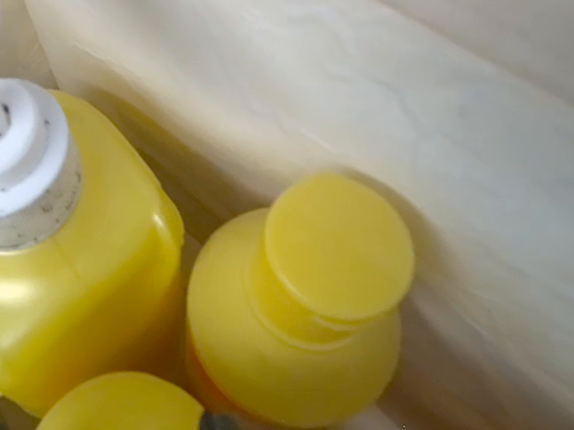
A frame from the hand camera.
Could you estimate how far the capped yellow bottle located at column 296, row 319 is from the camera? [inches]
About 4.5 inches from the camera.
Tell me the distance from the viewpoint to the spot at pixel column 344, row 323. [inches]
Estimated at 4.3 inches.
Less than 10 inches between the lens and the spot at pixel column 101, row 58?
yes
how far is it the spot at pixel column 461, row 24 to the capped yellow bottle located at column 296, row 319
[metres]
The distance is about 0.063 metres.
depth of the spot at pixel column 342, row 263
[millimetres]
Roughly 110 millimetres.
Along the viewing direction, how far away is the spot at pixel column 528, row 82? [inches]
The depth is 4.5 inches.
